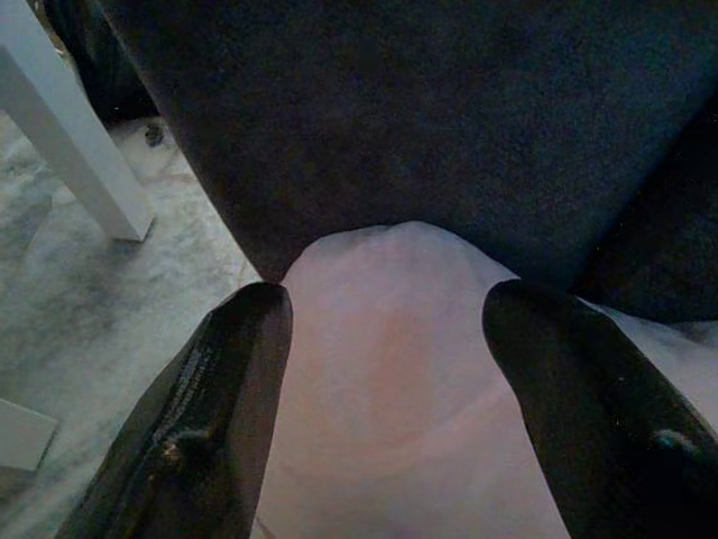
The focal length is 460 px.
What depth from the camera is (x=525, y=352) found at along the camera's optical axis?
0.088 m

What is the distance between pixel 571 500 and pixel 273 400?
5.4cm

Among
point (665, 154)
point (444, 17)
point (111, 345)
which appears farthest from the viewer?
point (111, 345)

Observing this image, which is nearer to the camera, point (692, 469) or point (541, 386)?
point (692, 469)

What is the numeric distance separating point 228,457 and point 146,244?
0.657m

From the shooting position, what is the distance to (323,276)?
0.234 m

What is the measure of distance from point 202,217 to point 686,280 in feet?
1.984

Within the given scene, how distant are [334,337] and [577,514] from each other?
0.156m

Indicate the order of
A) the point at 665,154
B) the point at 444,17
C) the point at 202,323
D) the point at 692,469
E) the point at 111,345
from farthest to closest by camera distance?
1. the point at 111,345
2. the point at 665,154
3. the point at 444,17
4. the point at 202,323
5. the point at 692,469

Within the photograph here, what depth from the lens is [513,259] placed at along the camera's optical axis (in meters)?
0.259

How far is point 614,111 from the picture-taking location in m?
0.178

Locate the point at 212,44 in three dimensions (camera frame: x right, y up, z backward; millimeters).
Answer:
(-55, 82, -167)

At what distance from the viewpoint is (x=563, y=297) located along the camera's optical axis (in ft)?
0.285

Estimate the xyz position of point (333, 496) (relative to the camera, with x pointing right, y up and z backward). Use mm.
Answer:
(-13, -106, -212)

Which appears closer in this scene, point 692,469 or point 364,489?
point 692,469

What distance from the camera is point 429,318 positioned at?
215 mm

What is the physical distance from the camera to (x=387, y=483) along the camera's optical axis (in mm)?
204

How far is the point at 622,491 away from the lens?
0.199 feet

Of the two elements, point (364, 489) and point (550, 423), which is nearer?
point (550, 423)

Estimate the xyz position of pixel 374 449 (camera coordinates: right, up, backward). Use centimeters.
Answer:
(0.5, -8.2, -20.5)

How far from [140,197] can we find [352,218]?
19.90 inches

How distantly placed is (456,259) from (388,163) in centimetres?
5.9

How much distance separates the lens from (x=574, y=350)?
0.071m
